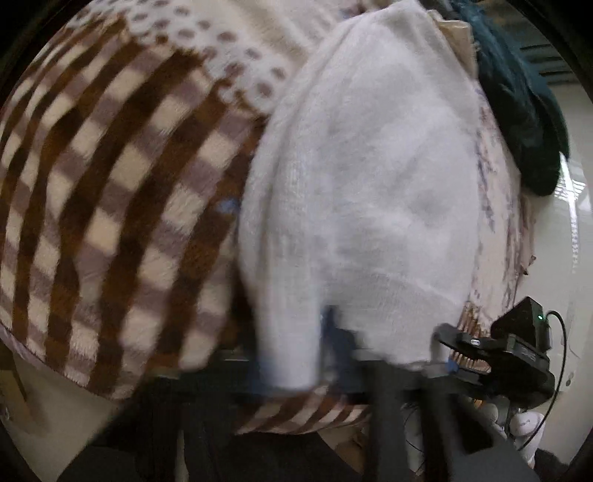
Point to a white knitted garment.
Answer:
[371, 185]

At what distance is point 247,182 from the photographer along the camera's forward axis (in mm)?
108

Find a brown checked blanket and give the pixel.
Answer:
(111, 185)

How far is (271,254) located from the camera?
0.10 meters

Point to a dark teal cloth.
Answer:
[519,111]

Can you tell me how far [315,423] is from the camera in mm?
132

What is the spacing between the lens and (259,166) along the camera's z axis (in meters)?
0.11

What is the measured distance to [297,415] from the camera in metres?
0.12
